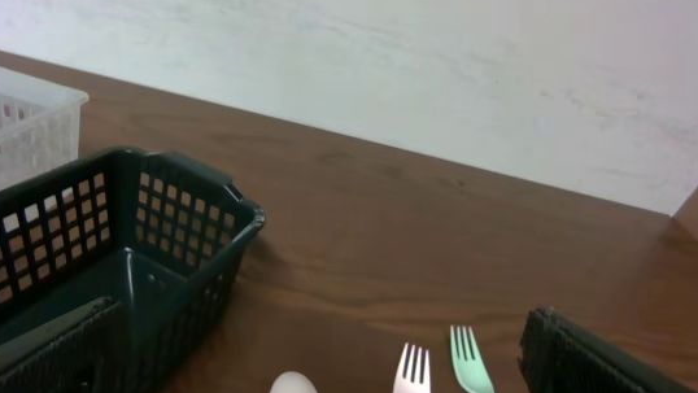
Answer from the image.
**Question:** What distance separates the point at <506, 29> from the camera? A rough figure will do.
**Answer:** roughly 53 centimetres

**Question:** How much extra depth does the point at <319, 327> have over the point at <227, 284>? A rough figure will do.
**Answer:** roughly 5 centimetres

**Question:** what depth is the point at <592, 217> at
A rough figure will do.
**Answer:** roughly 60 centimetres

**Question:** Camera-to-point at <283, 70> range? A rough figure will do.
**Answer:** roughly 56 centimetres

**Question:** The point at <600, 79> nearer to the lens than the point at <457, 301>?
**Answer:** no

